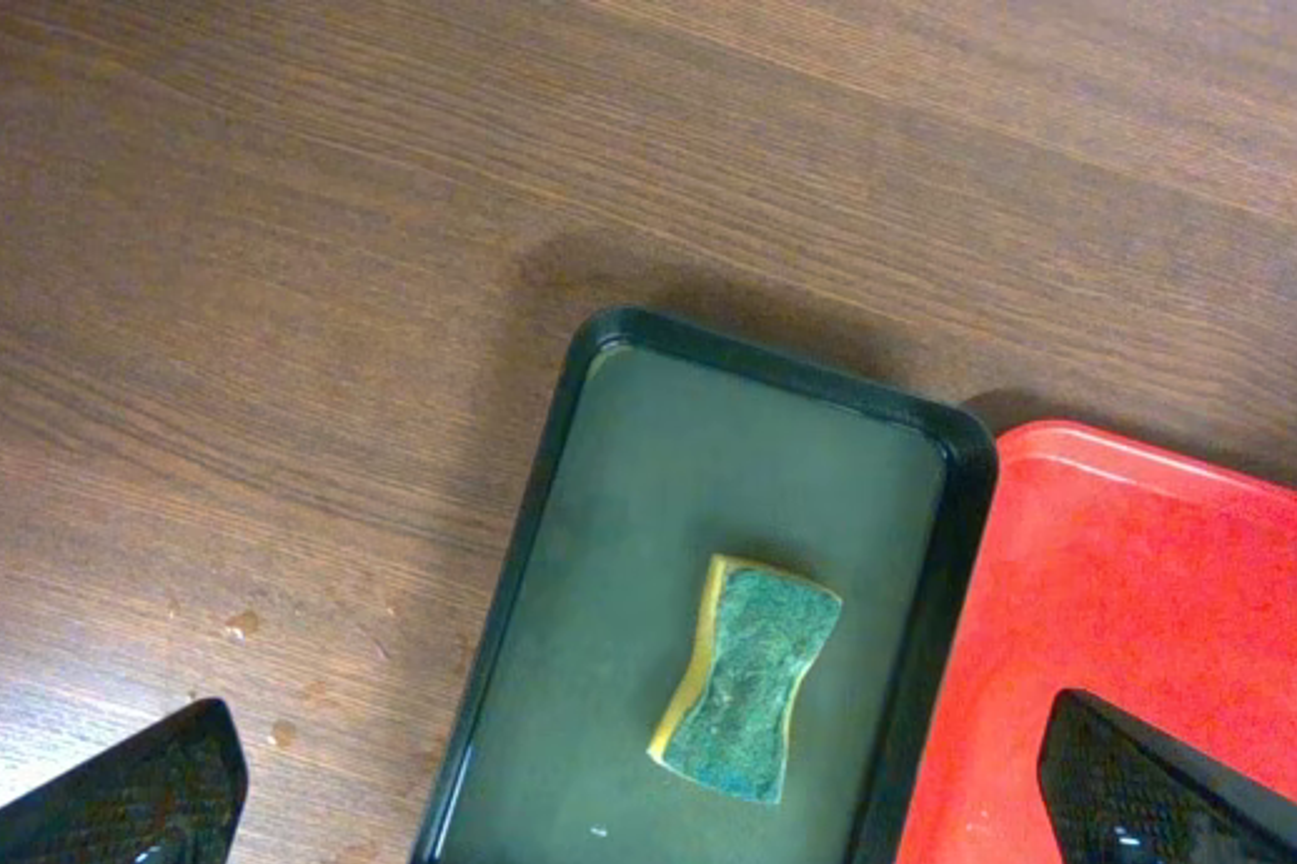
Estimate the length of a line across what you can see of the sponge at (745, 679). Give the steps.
Physical size: about 9.5 cm
Endpoints: (709, 788), (781, 572)
Apparent size = sqrt((781 - 709)^2 + (788 - 572)^2) = 228 px
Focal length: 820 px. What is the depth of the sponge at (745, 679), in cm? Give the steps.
Depth = focal length * physical size / apparent size = 820 * 9.5 / 228 = 34.2 cm
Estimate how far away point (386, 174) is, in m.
0.38
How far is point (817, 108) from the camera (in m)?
0.40
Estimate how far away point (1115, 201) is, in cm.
40.1
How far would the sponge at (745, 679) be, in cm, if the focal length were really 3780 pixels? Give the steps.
Depth = focal length * physical size / apparent size = 3780 * 9.5 / 228 = 157.5 cm
